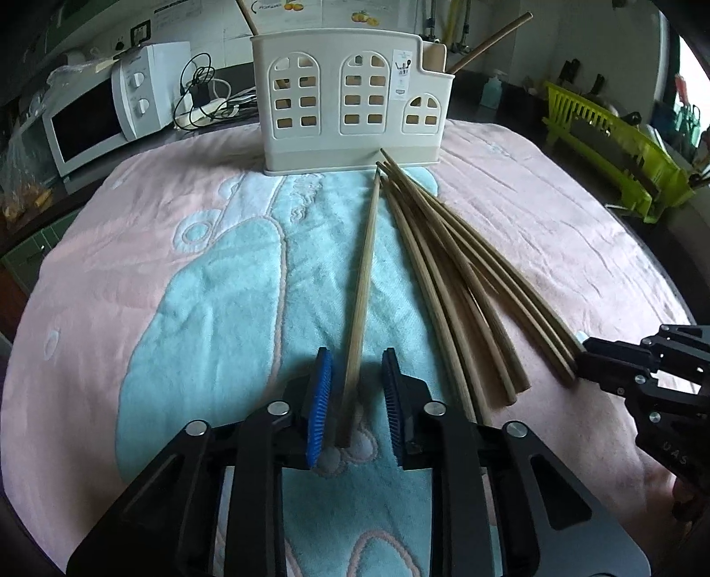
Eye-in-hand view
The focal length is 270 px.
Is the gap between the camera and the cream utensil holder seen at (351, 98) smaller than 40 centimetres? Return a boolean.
true
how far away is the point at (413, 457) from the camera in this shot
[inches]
about 2.6 inches
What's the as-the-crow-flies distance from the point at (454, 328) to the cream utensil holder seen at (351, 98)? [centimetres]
about 20.8 centimetres
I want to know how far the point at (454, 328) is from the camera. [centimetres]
about 13.9 centimetres
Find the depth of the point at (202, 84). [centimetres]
about 47.5 centimetres
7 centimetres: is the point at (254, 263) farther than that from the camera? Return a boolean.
true
